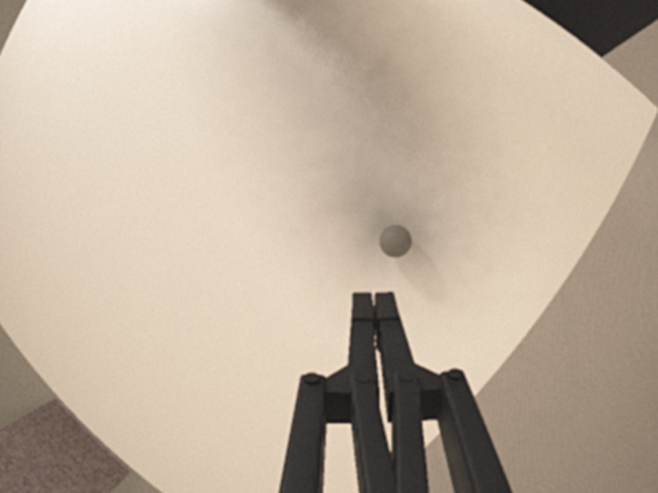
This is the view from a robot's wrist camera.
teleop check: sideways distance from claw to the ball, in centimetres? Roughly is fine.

right 3 cm

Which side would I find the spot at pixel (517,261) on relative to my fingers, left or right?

right

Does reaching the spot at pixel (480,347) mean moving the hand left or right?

right

